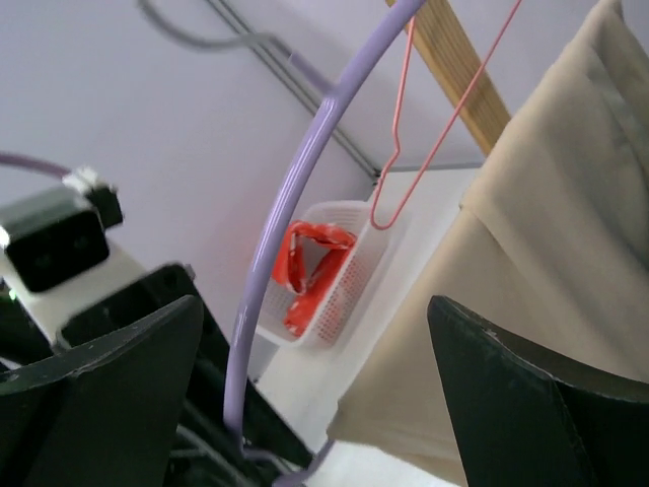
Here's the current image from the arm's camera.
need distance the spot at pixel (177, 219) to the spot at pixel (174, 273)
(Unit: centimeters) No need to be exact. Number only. 70
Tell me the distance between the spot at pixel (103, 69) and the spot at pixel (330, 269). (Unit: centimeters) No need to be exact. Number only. 61
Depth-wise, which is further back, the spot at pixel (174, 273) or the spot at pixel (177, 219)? spot at pixel (177, 219)
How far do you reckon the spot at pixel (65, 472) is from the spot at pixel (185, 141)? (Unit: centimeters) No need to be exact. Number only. 87
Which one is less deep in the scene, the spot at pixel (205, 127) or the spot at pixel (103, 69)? spot at pixel (103, 69)
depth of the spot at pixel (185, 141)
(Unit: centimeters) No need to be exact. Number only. 86
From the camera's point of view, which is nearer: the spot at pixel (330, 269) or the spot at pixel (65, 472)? spot at pixel (65, 472)
